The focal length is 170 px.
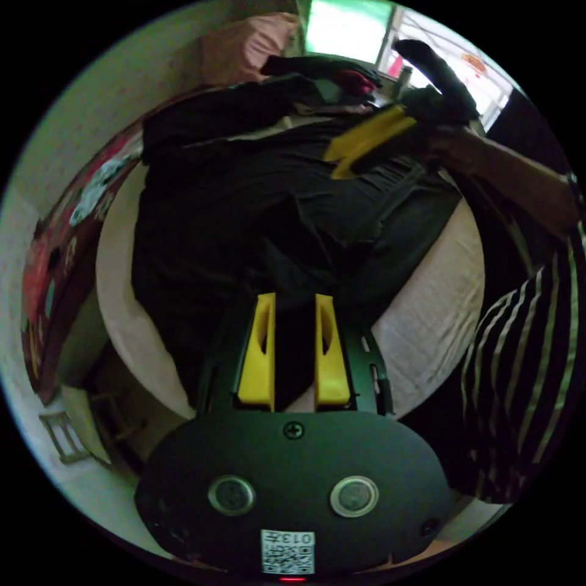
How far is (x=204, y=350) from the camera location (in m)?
0.22

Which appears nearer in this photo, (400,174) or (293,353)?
(293,353)

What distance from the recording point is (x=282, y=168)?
308mm

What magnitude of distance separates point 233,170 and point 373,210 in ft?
1.01

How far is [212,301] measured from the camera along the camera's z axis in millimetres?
234

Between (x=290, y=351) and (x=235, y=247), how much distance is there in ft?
0.58

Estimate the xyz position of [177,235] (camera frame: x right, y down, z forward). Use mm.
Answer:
(-212, -112, 255)

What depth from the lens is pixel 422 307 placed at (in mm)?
256

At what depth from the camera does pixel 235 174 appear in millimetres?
299

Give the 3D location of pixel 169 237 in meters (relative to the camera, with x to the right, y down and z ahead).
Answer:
(-0.233, -0.112, 0.255)

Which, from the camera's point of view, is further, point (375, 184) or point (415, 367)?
point (375, 184)

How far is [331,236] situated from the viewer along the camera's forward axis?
0.26 m

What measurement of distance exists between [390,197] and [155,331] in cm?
51.7

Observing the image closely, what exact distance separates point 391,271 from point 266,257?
0.672 ft

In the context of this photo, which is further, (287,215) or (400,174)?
(400,174)

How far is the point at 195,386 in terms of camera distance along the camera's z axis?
205 mm

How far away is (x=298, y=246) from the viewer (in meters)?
0.25

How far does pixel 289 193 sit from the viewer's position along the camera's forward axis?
28.5 centimetres

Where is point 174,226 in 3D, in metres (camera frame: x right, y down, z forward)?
(-0.230, -0.135, 0.261)

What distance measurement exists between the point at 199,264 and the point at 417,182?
55.3cm

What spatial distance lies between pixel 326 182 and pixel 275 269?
0.22 meters
